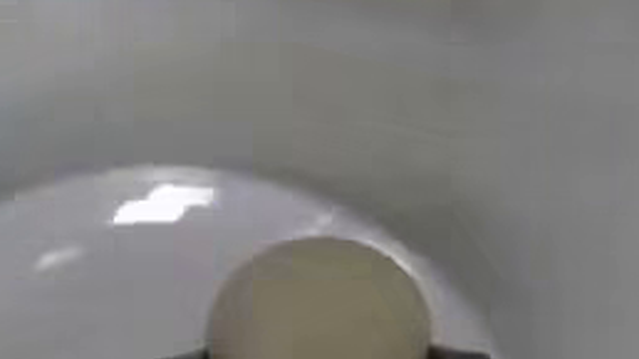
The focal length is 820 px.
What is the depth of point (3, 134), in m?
0.363
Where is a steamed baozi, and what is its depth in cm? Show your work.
Position in the image: (320, 337)
Endpoints: (206, 339), (432, 339)
Size in pixels = 432 − 206 = 226 px
Actual size ≈ 6.4 cm
Depth = focal length × actual size / size in pixels = 820 × 6.4 / 226 = 23.2 cm
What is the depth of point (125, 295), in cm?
35.2
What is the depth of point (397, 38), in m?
0.383
